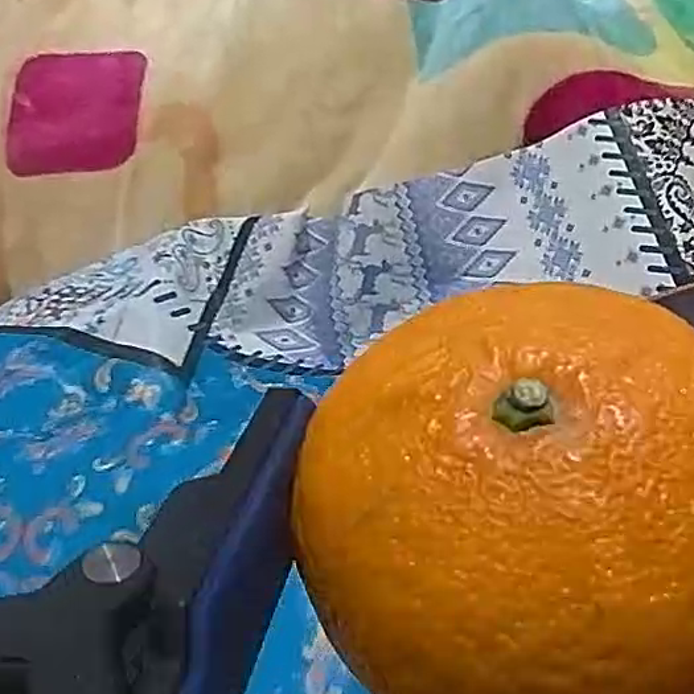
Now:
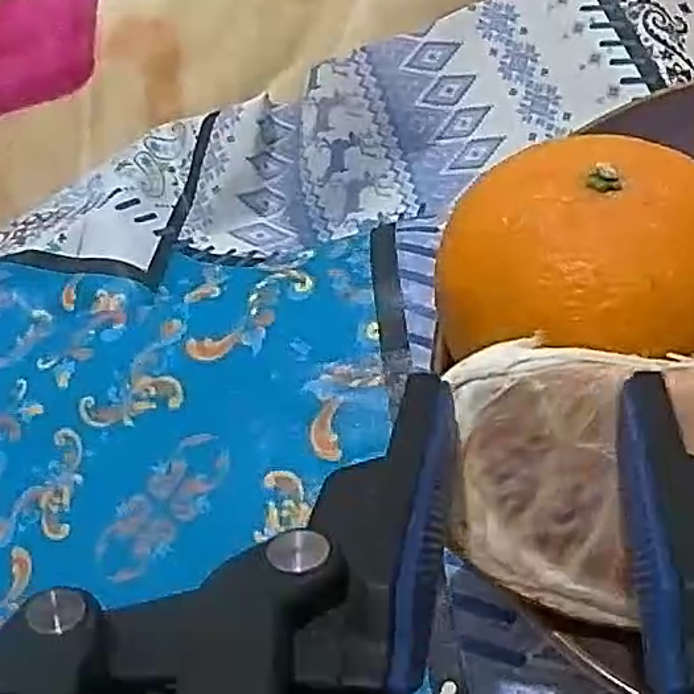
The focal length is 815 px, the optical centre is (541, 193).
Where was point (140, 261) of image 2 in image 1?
[174, 355]
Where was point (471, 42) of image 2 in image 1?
[503, 188]
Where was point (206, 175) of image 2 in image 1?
[240, 276]
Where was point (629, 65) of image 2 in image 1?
[649, 234]
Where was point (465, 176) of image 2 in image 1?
hidden
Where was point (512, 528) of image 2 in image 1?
hidden
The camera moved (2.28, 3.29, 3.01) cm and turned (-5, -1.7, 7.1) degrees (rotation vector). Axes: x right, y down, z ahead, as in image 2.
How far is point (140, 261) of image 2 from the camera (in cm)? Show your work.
In image 1: (174, 355)
Lens distortion: too large to triangulate
Depth ≈ 30.6 cm
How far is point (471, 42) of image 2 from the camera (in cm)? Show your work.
In image 1: (503, 188)
Lens distortion: small
Corrected for the turn = (503, 188) rotated by (5, 1.7, -7.1) degrees = (522, 120)
Disparity in y = 120 - 42 = 78 px
Pixels from centre = 120 - 193 = -73 px
Depth = (focal length · move down - pixels from centre · move ahead) / disparity = (815 · 3.29 - (-73) · 3.01) / 78 = (2681.35 - (-219.73)) / 78 = 2901.08 / 78 = 37.2 cm
